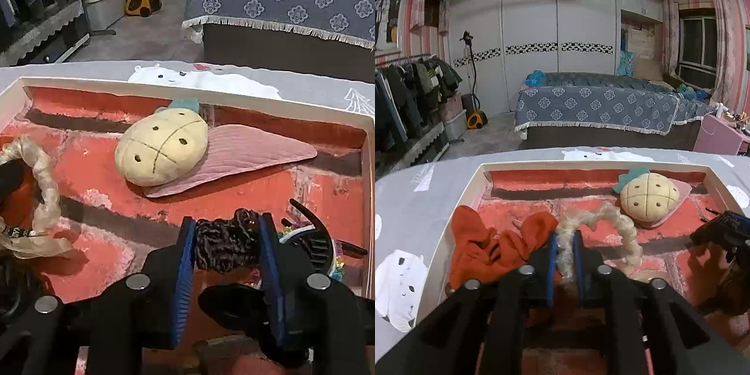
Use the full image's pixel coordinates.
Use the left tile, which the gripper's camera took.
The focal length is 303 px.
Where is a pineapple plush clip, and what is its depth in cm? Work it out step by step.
Position in the image: (162, 147)
Edges: (116, 165), (209, 126)
Size in the image = sqrt((209 - 116)^2 + (165 - 126)^2) = 101 px
Physical size: about 5.9 cm
Depth = focal length * physical size / size in the image = 303 * 5.9 / 101 = 17.7 cm
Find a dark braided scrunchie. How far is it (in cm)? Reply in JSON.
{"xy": [226, 241], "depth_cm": 11.5}
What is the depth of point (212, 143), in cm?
18.0
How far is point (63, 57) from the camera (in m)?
1.950
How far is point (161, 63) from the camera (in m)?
0.307
